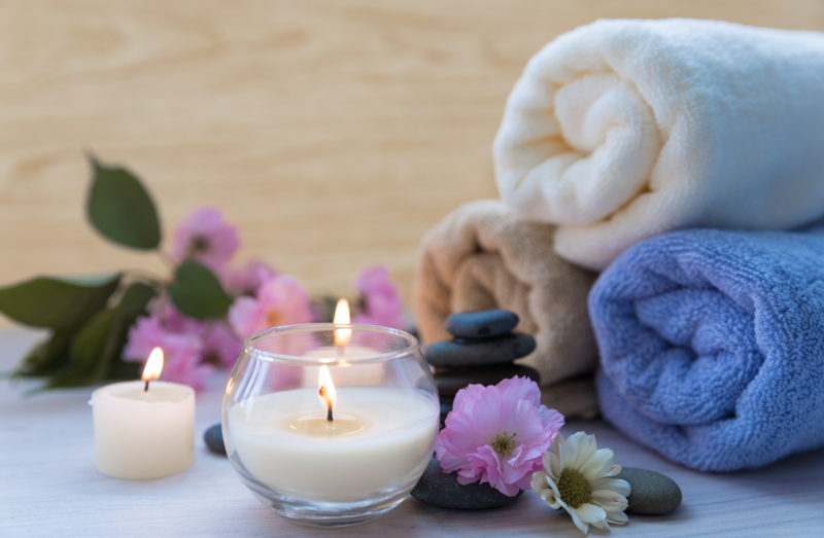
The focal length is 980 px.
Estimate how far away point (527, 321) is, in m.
0.56
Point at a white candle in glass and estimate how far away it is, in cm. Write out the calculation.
Pixel: (338, 444)
Endpoints: (227, 442), (435, 434)
Apparent size = sqrt((435 - 227)^2 + (442 - 434)^2) = 208 px
Physical size: about 8.2 cm
Distance = focal length * physical size / apparent size = 980 * 8.2 / 208 = 38.6 cm
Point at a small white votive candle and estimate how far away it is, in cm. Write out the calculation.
Pixel: (143, 427)
Endpoints: (117, 477), (162, 353)
Apparent size = sqrt((162 - 117)^2 + (477 - 353)^2) = 132 px
Physical size: about 6.2 cm
Distance = focal length * physical size / apparent size = 980 * 6.2 / 132 = 46.0 cm
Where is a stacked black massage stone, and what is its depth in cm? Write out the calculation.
Pixel: (478, 353)
Endpoints: (435, 378), (528, 334)
Apparent size = sqrt((528 - 435)^2 + (378 - 334)^2) = 103 px
Physical size: about 5.1 cm
Distance = focal length * physical size / apparent size = 980 * 5.1 / 103 = 48.5 cm
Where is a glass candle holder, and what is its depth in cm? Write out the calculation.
Pixel: (330, 420)
Endpoints: (225, 430), (439, 409)
Apparent size = sqrt((439 - 225)^2 + (430 - 409)^2) = 215 px
Physical size: about 8.6 cm
Distance = focal length * physical size / apparent size = 980 * 8.6 / 215 = 39.2 cm
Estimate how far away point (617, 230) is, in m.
0.51
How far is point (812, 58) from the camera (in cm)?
51.1
